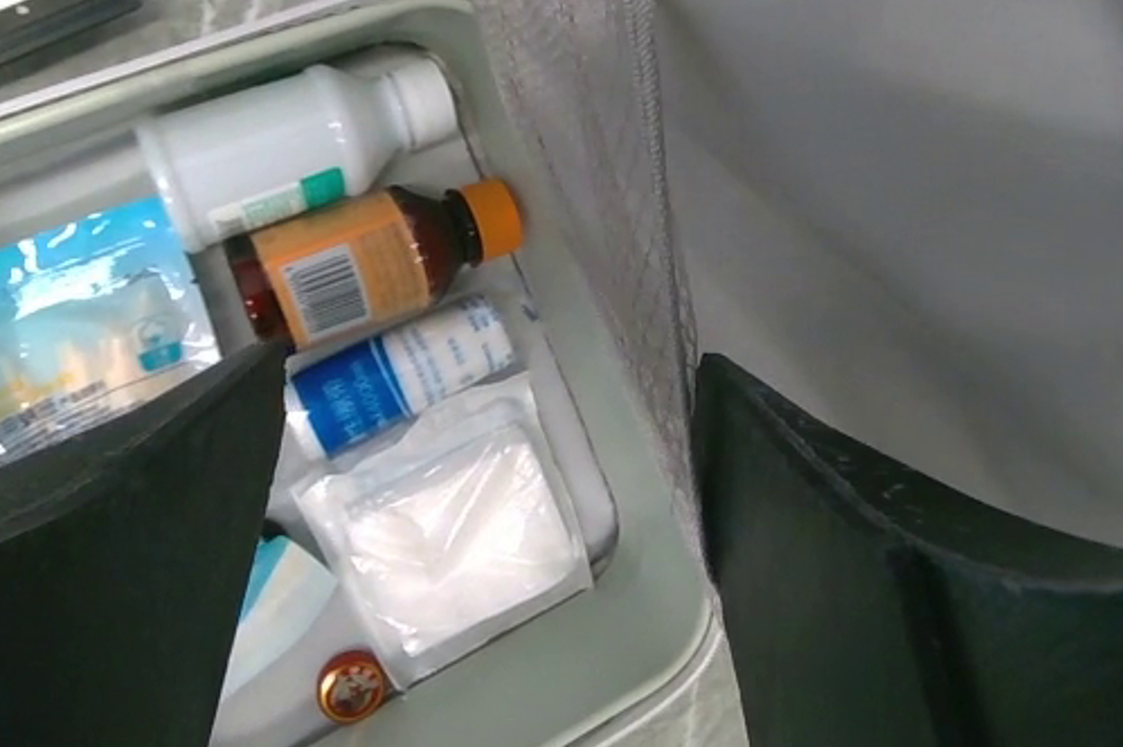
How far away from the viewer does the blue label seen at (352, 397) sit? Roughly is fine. 12 inches
